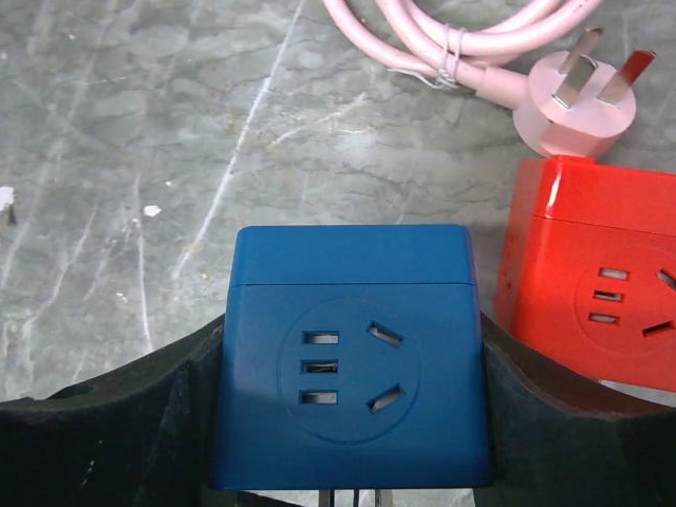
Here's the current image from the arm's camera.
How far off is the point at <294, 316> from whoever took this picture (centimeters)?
It's about 10.4 cm away.
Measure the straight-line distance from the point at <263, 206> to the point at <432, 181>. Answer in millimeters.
Roughly 73 mm.
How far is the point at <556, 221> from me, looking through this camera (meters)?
The depth is 0.119 m.
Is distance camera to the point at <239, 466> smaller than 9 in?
yes
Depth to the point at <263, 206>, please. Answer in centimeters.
Roughly 20.2 cm from the viewpoint.
